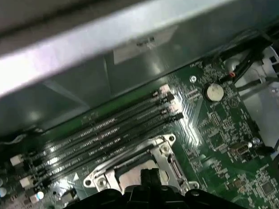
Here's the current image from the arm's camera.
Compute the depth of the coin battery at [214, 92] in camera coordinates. 19.6 cm
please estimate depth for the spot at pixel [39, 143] 17.0 cm
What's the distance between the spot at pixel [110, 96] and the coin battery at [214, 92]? 11.4 cm
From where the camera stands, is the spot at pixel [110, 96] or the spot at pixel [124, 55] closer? the spot at pixel [124, 55]
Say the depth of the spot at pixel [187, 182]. 18.1 cm
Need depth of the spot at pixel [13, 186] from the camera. 16.4 cm
